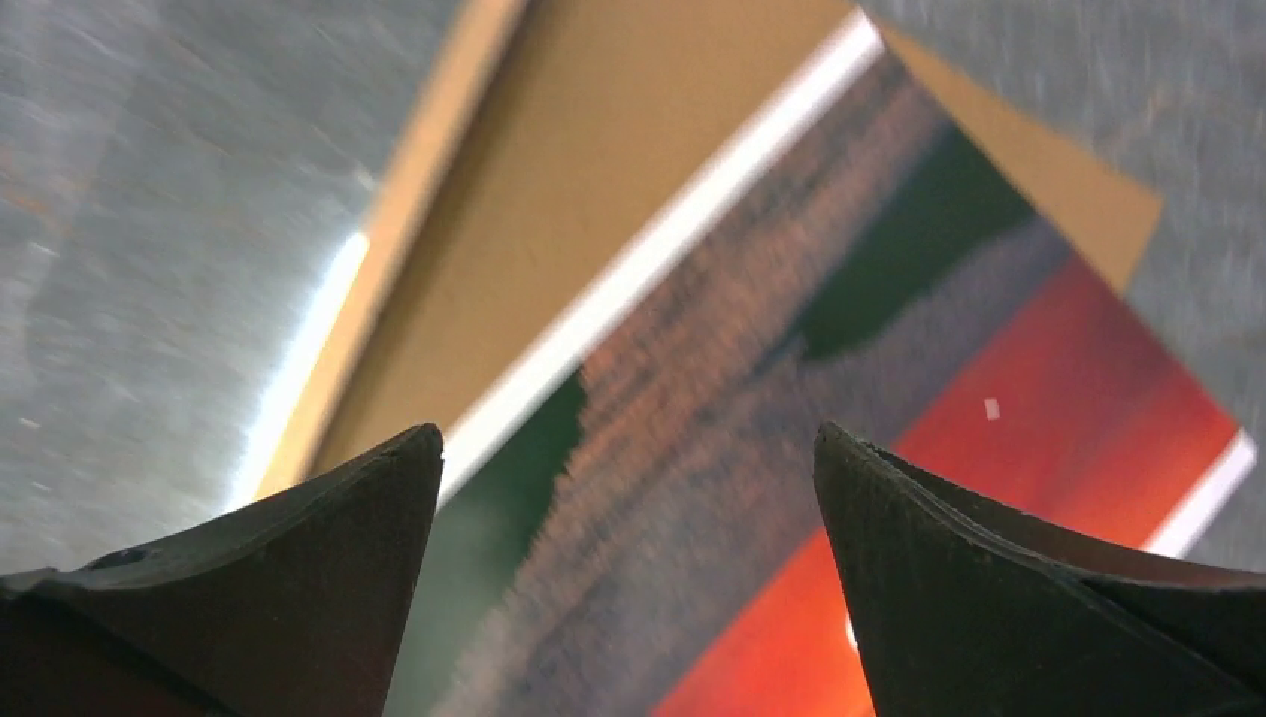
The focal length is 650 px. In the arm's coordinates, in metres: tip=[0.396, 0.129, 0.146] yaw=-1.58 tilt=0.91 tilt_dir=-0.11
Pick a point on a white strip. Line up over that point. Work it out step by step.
White strip: at (850, 51)
Spot straight below the gripper: (586, 405)
Error right in the image ≈ 0.121 m
Error up in the image ≈ 0.163 m
Image right, in the arm's axes = (cos(yaw), sin(yaw)) = (cos(-1.58), sin(-1.58)) = (-0.009, -1.000)
Image up, in the arm's axes = (-sin(yaw), cos(yaw)) = (1.000, -0.009)
Move = error right × image right + error up × image up = 0.121 × (-0.009, -1.000) + 0.163 × (1.000, -0.009) = (0.162, -0.122) m
Goal = tip + move = (0.396, 0.129) + (0.162, -0.122) = (0.558, 0.007) m
Distance to move = √(0.162² + (-0.122)²) = 0.203 m
Already lined up (within 0.02 m)? 0.203 ≥ 0.02, so no
